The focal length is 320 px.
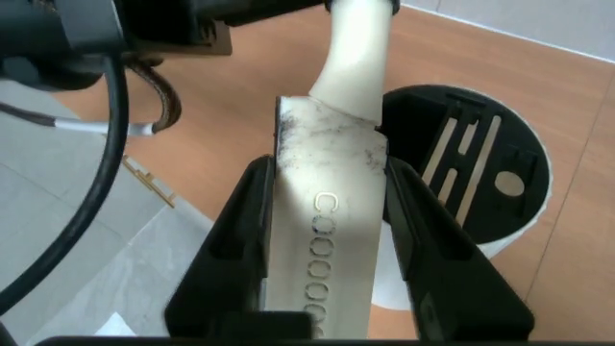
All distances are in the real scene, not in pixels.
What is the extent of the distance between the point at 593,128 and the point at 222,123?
2.030ft

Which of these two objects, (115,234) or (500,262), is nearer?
(500,262)

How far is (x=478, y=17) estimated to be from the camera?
0.632 m

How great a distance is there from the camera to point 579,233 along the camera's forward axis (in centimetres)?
40.6

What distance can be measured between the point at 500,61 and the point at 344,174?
0.639 meters

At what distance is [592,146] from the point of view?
0.474 m

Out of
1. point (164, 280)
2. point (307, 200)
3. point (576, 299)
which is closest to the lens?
point (307, 200)

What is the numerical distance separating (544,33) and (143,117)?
776 millimetres

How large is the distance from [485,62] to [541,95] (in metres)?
0.117

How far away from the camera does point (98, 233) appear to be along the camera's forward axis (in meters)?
1.189

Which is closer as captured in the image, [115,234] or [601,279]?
[601,279]

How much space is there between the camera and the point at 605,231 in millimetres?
405

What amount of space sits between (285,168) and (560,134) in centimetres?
56.2

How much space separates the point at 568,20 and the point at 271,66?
1.803ft

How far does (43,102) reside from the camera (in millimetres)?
848

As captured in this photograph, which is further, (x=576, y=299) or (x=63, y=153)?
(x=63, y=153)

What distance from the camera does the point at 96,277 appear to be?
1365 mm

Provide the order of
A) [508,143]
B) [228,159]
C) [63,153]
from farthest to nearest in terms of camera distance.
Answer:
1. [63,153]
2. [228,159]
3. [508,143]

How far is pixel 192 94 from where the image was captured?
24.94 inches

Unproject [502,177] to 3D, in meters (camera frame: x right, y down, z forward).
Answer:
(0.142, 0.005, 0.224)

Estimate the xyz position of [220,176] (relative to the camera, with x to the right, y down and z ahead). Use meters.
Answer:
(-0.138, 0.010, 0.509)

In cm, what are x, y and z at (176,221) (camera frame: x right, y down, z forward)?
(-60.7, 24.1, 146.6)

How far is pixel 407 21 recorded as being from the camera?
0.706 meters
